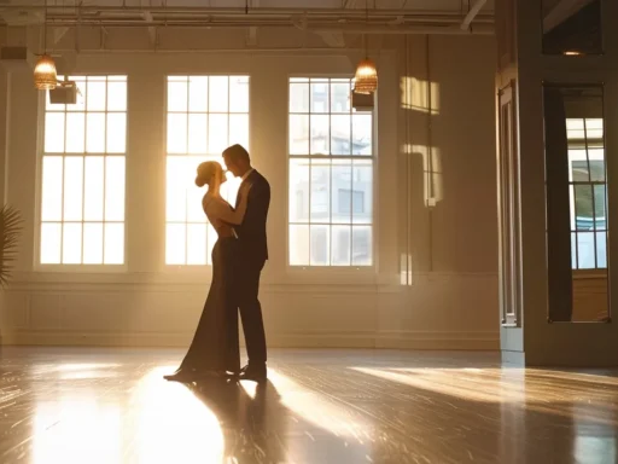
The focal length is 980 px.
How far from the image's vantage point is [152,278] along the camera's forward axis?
12.6m

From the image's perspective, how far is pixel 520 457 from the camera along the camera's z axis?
2.42 meters

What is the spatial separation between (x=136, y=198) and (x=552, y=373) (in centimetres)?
739

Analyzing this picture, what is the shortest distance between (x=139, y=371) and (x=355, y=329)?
6.57 m

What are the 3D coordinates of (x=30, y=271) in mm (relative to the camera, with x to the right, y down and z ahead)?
(-3616, 511, 12475)

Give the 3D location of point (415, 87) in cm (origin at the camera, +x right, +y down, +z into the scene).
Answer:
(139, -189, 1301)

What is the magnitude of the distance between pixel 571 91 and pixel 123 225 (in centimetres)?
670

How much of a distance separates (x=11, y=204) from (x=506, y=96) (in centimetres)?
701

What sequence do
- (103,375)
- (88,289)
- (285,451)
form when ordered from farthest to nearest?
(88,289), (103,375), (285,451)

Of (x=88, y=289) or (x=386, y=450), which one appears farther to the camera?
(x=88, y=289)

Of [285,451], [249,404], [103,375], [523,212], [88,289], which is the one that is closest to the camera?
[285,451]

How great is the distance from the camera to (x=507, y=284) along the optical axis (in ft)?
26.5

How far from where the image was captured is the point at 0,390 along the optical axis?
4451 millimetres

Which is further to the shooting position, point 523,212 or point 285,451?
point 523,212

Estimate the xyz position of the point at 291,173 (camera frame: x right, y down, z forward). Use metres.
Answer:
(-0.24, -0.78, 13.01)

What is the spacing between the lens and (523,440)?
2.79 m

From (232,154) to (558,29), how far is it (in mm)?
3560

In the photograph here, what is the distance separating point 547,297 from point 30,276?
721 centimetres

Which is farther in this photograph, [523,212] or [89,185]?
[89,185]

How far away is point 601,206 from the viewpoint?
307 inches

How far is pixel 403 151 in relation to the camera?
1288 cm

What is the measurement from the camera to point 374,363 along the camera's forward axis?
824 centimetres

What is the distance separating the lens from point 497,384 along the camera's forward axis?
539 cm
